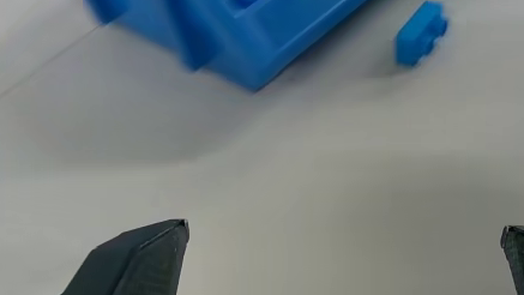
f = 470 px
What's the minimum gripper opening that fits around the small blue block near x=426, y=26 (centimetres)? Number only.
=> 1.7
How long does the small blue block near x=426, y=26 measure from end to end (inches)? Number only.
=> 1.4
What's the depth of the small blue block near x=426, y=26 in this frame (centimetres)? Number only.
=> 22.1
